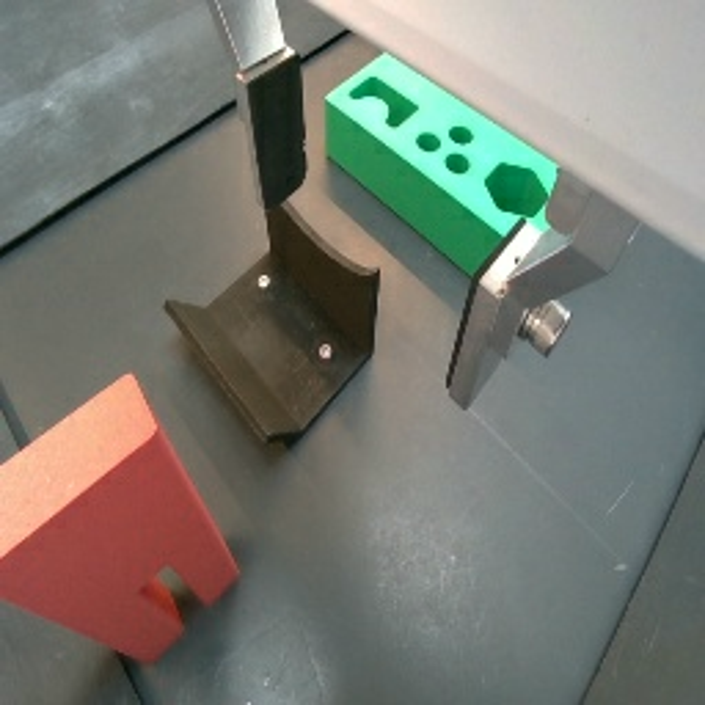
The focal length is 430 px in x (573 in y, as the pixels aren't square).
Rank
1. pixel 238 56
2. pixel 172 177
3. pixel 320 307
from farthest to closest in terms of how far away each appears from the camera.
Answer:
pixel 172 177
pixel 320 307
pixel 238 56

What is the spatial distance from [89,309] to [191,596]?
20.9 centimetres

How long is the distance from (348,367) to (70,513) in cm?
21.5

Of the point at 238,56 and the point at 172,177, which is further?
the point at 172,177

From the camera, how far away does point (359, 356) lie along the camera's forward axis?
1.099 feet

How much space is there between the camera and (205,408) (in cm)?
32.3

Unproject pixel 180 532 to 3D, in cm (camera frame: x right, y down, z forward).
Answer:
(-7.4, 6.1, 19.3)

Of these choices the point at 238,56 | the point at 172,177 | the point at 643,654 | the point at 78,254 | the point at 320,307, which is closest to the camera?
the point at 238,56

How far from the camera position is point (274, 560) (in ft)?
0.906

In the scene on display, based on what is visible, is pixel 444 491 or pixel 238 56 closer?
pixel 238 56

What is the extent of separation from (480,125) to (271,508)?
31.1 cm

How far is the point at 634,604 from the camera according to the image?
10.10 inches

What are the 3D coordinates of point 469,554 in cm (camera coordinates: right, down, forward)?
(8.1, 9.9, 27.8)

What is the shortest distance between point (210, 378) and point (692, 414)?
0.369 metres

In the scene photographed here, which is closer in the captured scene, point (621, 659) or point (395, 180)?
point (621, 659)

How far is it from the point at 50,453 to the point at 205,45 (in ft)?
1.411

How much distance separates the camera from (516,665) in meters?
0.251

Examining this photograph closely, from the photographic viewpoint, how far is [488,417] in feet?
1.054

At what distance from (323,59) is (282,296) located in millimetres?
296

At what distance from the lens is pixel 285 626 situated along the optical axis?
260 mm

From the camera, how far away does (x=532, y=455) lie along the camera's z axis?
30.8cm

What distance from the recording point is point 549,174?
0.364 meters

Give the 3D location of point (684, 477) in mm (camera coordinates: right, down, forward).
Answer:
(240, 67, 301)
